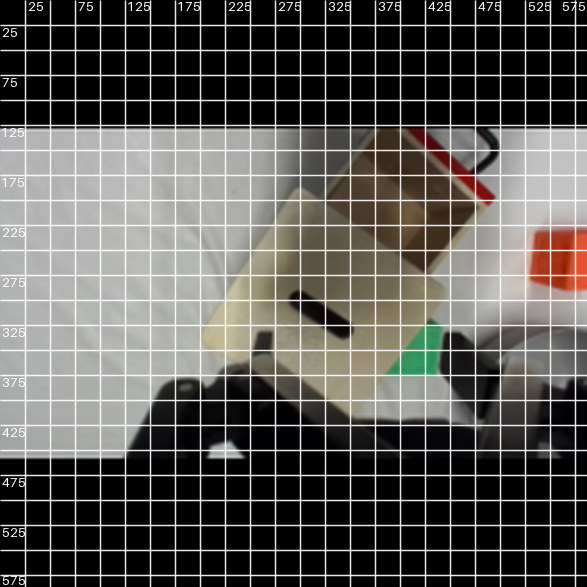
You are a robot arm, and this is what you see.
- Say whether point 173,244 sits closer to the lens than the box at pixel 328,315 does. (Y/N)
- N.
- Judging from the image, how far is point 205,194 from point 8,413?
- 0.378 m.
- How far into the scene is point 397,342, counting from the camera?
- 0.266 m.
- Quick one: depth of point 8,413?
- 0.405 m.
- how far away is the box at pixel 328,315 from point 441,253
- 0.112 m.
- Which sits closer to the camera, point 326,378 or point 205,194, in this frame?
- Point 326,378.
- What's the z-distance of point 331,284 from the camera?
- 0.254 m.
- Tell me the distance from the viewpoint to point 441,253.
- 0.272 m.
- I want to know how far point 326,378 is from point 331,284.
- 0.083 m.
